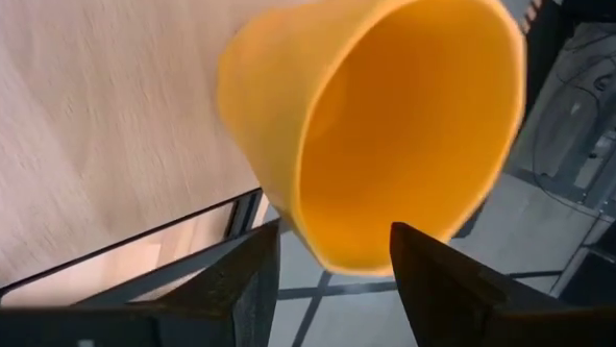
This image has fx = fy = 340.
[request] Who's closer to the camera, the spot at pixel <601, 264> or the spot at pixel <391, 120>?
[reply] The spot at pixel <391, 120>.
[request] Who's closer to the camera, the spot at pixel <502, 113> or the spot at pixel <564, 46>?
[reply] The spot at pixel <502, 113>.
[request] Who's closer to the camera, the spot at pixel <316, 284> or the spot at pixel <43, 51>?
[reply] The spot at pixel <43, 51>.
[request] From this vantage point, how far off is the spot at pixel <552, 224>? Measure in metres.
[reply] ~2.99m.
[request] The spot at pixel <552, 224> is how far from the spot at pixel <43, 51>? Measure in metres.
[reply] ~3.70m.
